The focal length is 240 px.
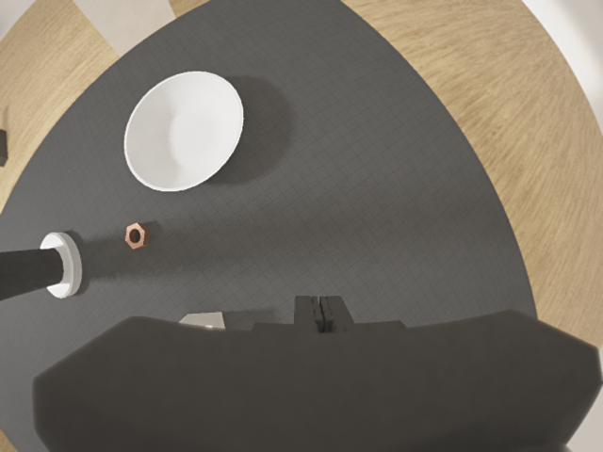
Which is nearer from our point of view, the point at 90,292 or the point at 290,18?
the point at 90,292

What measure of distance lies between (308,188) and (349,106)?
11.3 cm

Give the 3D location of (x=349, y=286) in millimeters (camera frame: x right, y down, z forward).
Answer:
(52, 66, 257)

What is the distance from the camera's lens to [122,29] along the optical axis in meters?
0.602

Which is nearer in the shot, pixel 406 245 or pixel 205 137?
pixel 205 137

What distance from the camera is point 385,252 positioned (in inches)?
10.30

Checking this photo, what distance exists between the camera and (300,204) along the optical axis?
254 millimetres

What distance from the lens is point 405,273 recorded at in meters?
0.264

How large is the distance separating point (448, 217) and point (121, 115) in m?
0.447

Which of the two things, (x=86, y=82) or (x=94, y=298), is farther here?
(x=86, y=82)

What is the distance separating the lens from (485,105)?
39.70 inches

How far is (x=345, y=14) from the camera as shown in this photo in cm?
26.4

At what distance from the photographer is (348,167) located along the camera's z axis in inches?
10.21

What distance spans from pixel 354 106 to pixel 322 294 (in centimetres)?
21.9

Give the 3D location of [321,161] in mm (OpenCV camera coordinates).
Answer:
(22, -70, 257)

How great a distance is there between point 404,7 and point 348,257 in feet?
5.524

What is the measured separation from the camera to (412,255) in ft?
0.868
